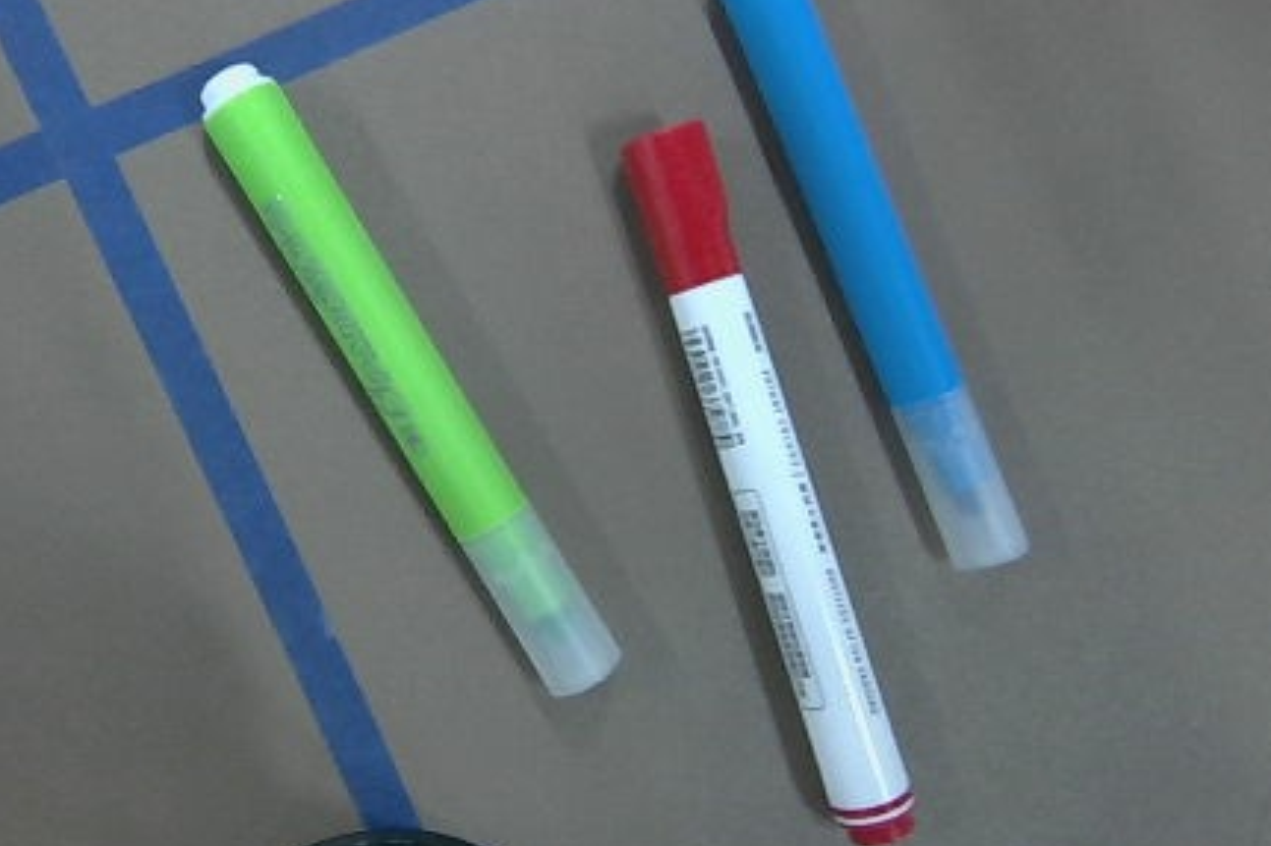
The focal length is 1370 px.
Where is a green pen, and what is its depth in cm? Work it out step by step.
Position in the image: (252, 125)
Opposite edges: (220, 71), (589, 685)
Apparent size = sqrt((589 - 220)^2 + (685 - 71)^2) = 716 px
Real size: about 13.2 cm
Distance = focal length * real size / apparent size = 1370 * 13.2 / 716 = 25.3 cm
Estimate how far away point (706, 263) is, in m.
0.260
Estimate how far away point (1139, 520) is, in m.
0.285
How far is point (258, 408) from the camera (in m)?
0.261
